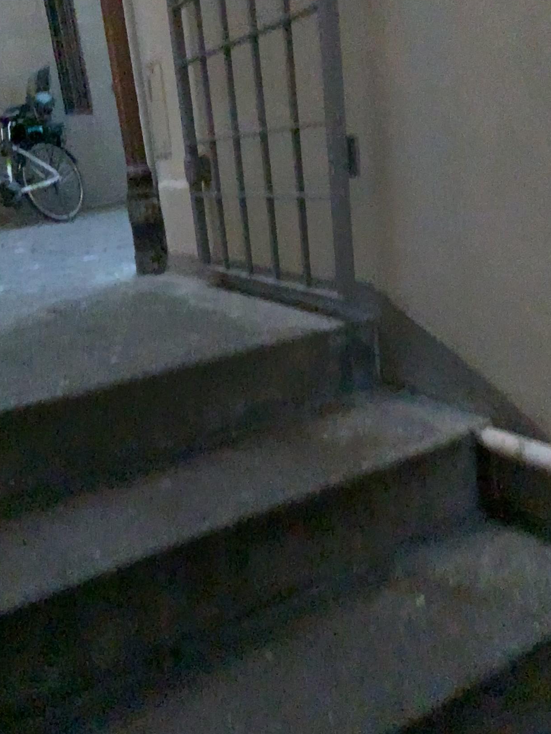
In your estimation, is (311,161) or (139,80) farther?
(139,80)

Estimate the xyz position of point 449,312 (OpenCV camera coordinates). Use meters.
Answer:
(0.34, -0.11, 1.42)

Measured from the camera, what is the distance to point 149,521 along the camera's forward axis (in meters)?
1.11

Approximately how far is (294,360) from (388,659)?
669 mm

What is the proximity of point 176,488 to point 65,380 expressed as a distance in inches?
12.1

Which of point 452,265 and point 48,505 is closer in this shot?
point 48,505

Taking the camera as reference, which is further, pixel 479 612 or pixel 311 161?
pixel 311 161

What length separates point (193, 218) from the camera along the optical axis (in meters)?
2.33

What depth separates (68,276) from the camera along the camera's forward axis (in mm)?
2495

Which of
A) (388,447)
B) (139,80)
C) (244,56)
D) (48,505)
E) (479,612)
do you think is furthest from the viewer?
(139,80)

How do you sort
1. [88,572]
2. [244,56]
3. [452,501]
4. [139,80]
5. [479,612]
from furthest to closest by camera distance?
[139,80] > [244,56] > [452,501] > [479,612] > [88,572]

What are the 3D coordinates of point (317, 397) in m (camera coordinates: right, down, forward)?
(0.09, 0.07, 1.56)

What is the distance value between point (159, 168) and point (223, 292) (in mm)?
655

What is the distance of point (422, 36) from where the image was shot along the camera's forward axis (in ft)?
4.20

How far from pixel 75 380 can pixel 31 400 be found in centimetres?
9

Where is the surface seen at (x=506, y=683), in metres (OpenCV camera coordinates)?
(0.34, 0.46, 1.07)

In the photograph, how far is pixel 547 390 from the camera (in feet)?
4.07

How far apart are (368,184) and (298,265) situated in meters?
0.40

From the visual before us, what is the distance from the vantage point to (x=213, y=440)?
1.39m

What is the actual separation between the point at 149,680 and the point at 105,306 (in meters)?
1.07

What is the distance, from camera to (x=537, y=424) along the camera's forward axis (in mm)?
1293

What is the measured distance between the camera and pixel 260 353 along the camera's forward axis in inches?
58.0

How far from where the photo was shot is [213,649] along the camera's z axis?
3.50ft
